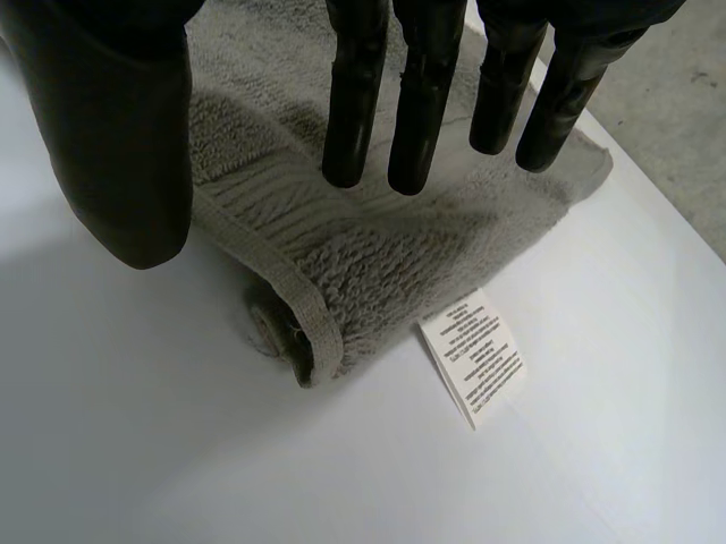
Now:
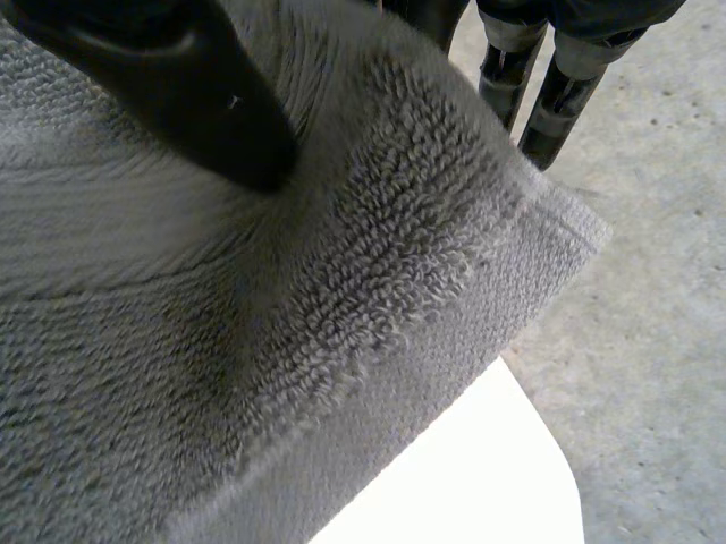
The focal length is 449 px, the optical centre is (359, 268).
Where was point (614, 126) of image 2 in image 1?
out of view
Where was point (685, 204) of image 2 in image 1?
out of view
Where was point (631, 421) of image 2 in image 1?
out of view
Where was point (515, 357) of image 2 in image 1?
[672, 185]
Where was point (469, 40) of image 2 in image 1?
out of view
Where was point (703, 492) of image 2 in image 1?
out of view
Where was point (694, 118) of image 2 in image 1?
out of view
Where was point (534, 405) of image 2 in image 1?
[694, 226]
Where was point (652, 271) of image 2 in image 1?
out of view
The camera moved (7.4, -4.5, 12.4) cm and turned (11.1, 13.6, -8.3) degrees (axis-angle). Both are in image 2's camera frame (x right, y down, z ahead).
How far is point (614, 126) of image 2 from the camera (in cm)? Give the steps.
Match in image 1: out of view, so can't triangulate
Depth by eye ~ 45.4 cm
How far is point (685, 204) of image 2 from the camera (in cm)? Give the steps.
Match in image 1: out of view, so can't triangulate
Depth by eye ~ 44.0 cm
